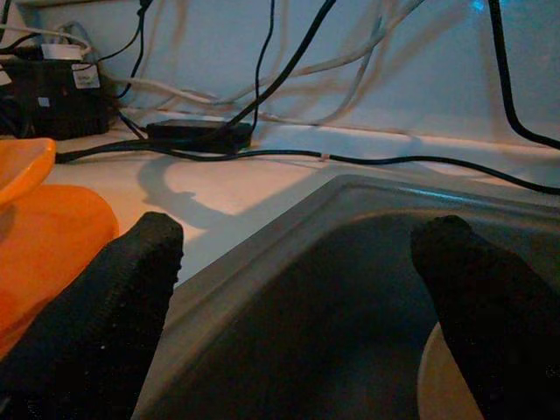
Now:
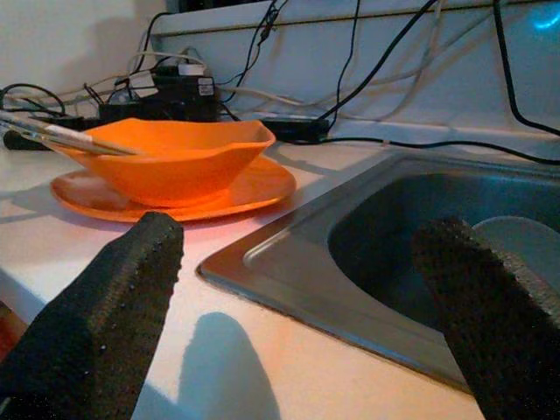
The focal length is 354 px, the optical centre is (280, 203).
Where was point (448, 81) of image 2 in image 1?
[408, 71]
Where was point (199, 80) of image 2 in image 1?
[75, 67]
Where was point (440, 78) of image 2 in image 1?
[397, 66]
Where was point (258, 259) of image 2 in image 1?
out of view
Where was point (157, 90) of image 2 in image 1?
[10, 80]
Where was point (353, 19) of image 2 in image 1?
out of view
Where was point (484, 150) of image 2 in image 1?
[459, 169]
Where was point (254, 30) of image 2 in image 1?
out of view
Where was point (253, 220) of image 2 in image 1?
out of view
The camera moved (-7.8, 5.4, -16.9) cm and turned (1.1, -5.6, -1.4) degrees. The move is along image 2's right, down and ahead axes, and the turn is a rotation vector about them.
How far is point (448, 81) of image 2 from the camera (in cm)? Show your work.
Same point in image 1: (408, 71)
Lens distortion: small
Corrected for the turn = (408, 71) rotated by (-1.1, 5.6, 1.4) degrees = (451, 77)
Disparity in y = 77 − 81 = -4 px, too small to triangulate
Depth ≈ 51.2 cm
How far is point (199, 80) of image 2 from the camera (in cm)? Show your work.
Same point in image 1: (75, 67)
Lens distortion: small
Corrected for the turn = (75, 67) rotated by (-1.1, 5.6, 1.4) degrees = (123, 77)
Disparity in x = 123 − 199 = -76 px
Pixels from centre = 123 − 280 = -157 px
Depth = (focal length × move right − pixels from centre × move ahead) / disparity = (354 × (-7.8) − (-157) × (-16.9)) / (-76) = (-2761.2 − 2653.3) / (-76) = -5414.5 / (-76) = 71.2 cm
